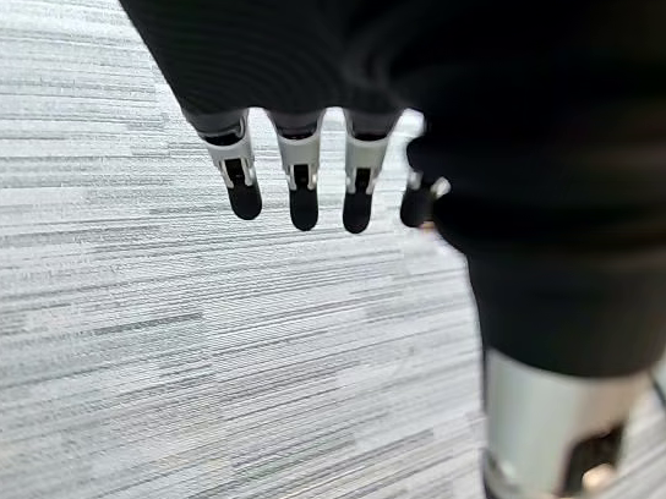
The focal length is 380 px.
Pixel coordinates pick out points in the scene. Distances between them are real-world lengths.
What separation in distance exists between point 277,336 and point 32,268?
1.094 feet

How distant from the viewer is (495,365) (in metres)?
0.067

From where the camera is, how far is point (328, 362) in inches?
24.70

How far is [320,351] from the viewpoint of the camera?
630 millimetres

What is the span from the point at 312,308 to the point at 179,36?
1.958 ft

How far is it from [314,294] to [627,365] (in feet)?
2.039

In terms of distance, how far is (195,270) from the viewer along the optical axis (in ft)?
1.997

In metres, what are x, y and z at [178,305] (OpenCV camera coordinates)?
(-0.227, 0.084, 0.580)

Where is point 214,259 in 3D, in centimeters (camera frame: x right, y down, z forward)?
(-18.6, 1.8, 62.6)

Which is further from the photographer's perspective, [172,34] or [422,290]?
[422,290]

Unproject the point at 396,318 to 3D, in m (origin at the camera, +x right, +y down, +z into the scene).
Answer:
(0.120, 0.132, 0.709)

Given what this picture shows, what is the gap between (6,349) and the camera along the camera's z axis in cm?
49.0

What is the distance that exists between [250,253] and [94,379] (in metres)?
0.275

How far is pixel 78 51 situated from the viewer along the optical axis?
0.674 metres

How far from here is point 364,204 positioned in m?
0.178

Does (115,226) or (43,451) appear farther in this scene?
(115,226)

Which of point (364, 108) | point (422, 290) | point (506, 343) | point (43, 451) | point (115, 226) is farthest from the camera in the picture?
point (422, 290)

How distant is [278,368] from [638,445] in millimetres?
932

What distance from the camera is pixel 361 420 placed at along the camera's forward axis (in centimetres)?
61.0

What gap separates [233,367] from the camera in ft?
1.880

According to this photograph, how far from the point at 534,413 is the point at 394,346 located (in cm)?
64.7

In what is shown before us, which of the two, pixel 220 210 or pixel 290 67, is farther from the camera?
pixel 220 210

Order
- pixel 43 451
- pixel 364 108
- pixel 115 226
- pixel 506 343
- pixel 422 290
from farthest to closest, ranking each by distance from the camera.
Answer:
pixel 422 290
pixel 115 226
pixel 43 451
pixel 364 108
pixel 506 343
